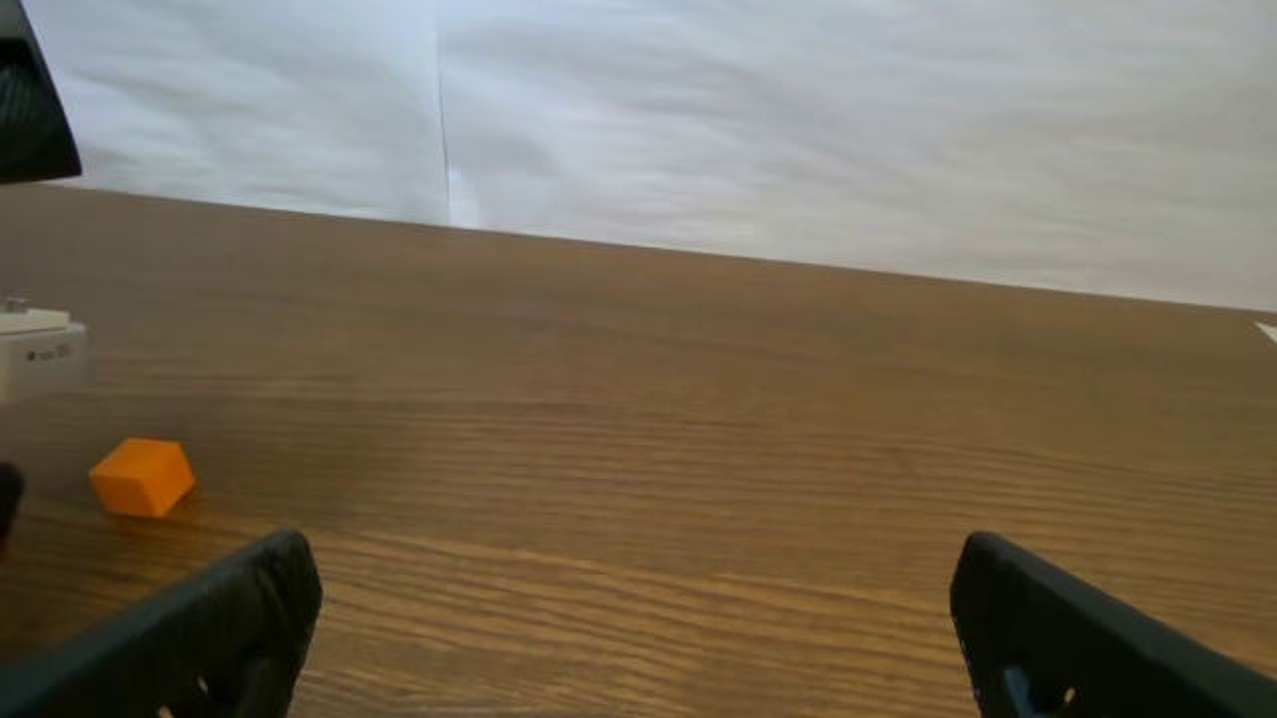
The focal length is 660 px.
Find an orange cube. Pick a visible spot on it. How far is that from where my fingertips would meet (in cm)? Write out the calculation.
Where the fingertips would meet: at (637, 566), depth ≈ 9.9 cm
Orange cube: at (144, 477), depth ≈ 30.3 cm
Ahead = object depth - fingertip depth = 30.3 - 9.9 = 20.4 cm
Right of the fingertips ≈ -23.0 cm
Down from the fingertips ≈ 2.2 cm
Distance = sqrt(ahead^2 + right^2 + down^2) = sqrt(20.4^2 + (-23.0)^2 + 2.2^2) = 30.8 cm
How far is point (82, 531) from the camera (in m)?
0.30
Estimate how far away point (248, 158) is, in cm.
62.3
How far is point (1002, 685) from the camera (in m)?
0.09
